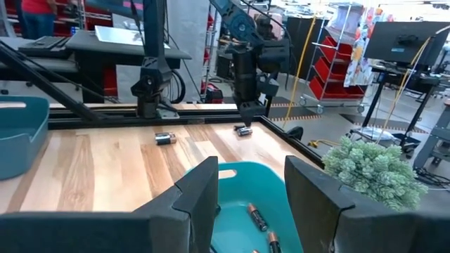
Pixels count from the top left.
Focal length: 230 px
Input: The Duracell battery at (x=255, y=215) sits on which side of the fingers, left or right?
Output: Right.
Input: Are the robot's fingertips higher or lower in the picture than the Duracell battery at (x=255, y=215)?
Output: Higher.
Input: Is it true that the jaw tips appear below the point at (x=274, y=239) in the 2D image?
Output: No.
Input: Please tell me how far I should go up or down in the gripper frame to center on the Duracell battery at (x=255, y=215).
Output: 0.204 meters down.
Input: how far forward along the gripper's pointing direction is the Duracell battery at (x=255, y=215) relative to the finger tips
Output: 0.196 meters.
